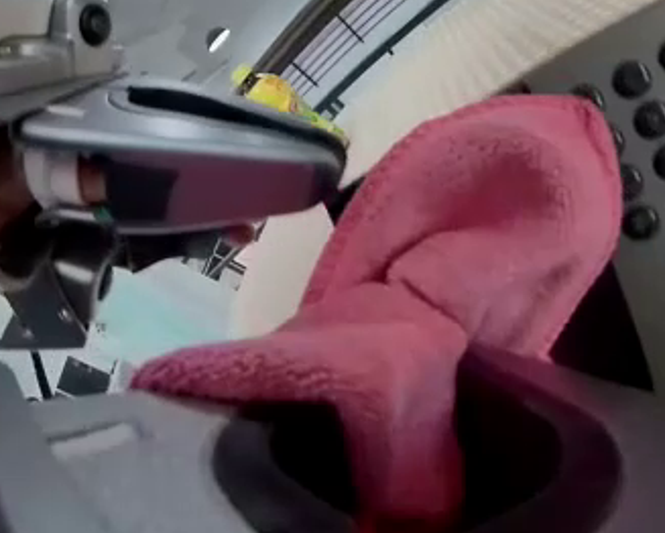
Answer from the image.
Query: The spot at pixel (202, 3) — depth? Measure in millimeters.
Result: approximately 4364 millimeters
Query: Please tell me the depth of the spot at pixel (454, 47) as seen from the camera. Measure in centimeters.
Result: approximately 39.5 centimeters
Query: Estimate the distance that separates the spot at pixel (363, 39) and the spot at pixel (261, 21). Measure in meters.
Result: approximately 2.323 meters
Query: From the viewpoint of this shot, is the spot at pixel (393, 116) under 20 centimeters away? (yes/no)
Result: no
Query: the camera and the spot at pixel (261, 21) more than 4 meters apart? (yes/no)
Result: yes
